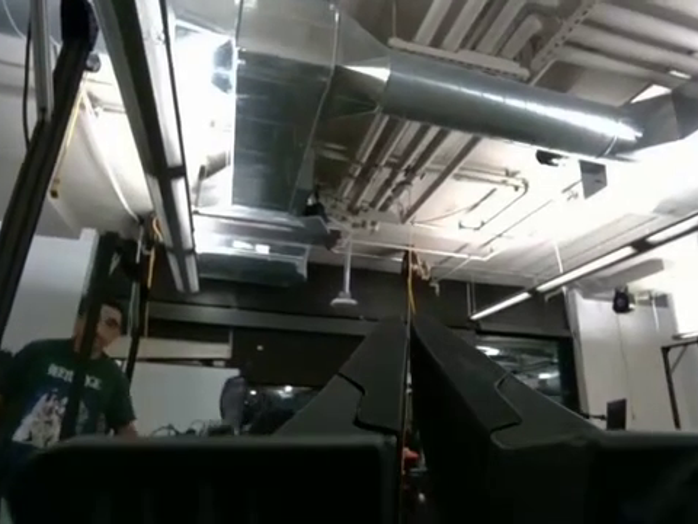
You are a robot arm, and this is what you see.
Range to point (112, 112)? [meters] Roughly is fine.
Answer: 3.0
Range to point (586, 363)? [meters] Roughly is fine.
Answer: 4.7
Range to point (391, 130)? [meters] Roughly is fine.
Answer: 3.0
